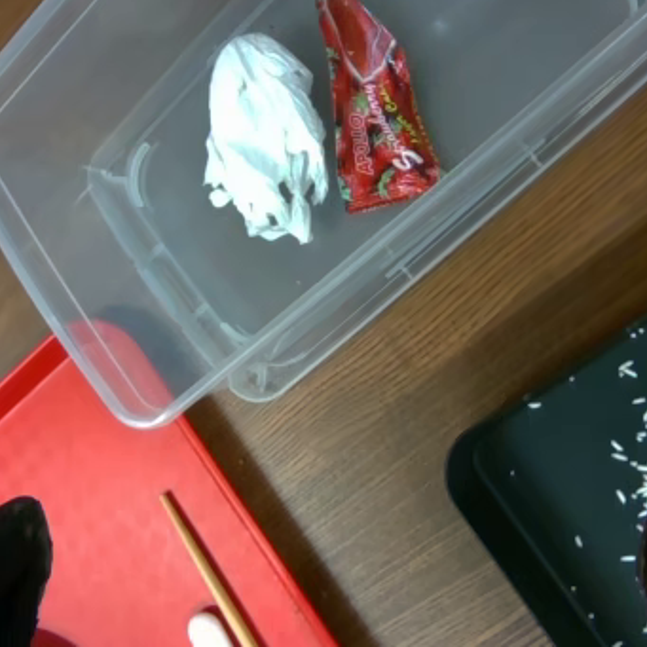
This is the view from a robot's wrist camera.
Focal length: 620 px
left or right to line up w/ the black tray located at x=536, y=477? Right
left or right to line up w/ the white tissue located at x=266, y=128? Left
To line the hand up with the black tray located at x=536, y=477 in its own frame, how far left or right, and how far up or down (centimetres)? Right by 9.5 cm, then down by 13.4 cm
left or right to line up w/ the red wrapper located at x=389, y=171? Right
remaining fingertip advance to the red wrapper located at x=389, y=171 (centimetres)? 23.0 cm
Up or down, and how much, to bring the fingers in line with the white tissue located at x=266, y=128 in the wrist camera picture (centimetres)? Up by 2.2 cm
